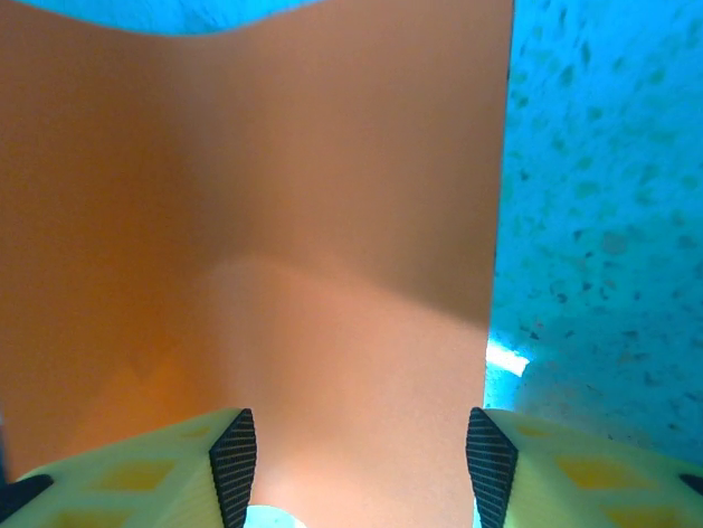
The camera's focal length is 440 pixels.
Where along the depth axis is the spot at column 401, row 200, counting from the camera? 0.105 m
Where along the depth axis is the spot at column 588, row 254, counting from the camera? 0.078 m
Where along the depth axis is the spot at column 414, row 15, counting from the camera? 0.091 m
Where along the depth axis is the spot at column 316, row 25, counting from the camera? 0.111 m
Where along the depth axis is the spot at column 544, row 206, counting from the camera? 0.082 m
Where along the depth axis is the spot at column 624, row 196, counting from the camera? 0.072 m
